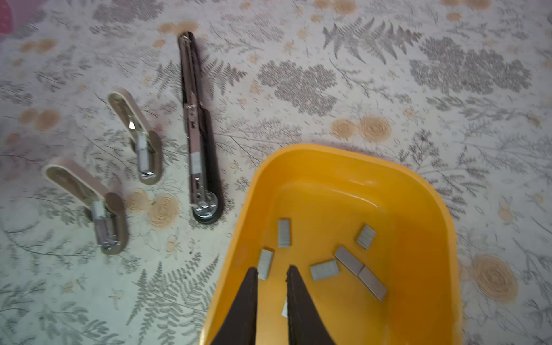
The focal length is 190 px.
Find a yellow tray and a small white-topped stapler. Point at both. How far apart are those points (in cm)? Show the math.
Yellow tray: at (330, 188), depth ≈ 22.3 cm
Small white-topped stapler: at (104, 204), depth ≈ 22.4 cm
Offset across the image ≈ 26.2 cm
Depth offset = 22.4 − 22.3 = 0.1 cm
Straight-line distance = √(offset across the image² + depth offset²) = √(26.2² + 0.1²) = 26.2 cm
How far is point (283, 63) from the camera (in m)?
0.310
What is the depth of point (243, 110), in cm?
28.3
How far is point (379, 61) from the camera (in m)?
0.296
